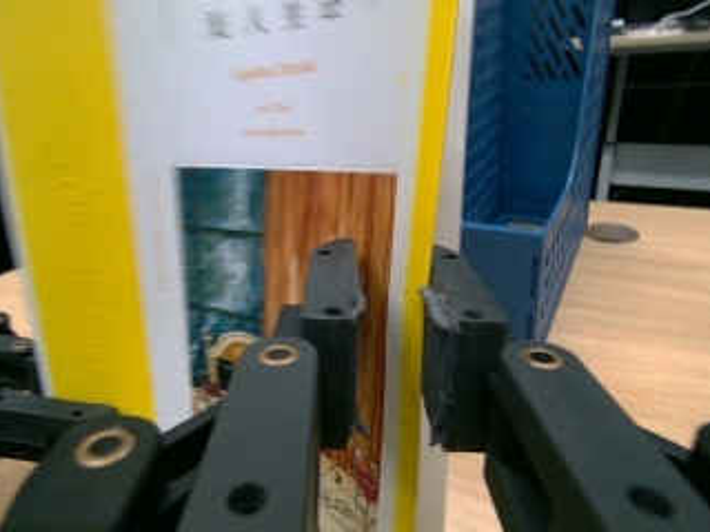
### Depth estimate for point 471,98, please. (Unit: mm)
Roughly 378 millimeters from the viewpoint.

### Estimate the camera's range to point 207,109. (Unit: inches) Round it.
Looks like 5 inches.

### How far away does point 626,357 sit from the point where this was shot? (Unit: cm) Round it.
It's about 30 centimeters away.

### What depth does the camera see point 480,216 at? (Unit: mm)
That's 451 millimeters.

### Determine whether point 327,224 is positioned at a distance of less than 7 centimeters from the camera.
no

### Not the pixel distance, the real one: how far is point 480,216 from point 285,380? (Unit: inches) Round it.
Roughly 16 inches in a straight line.

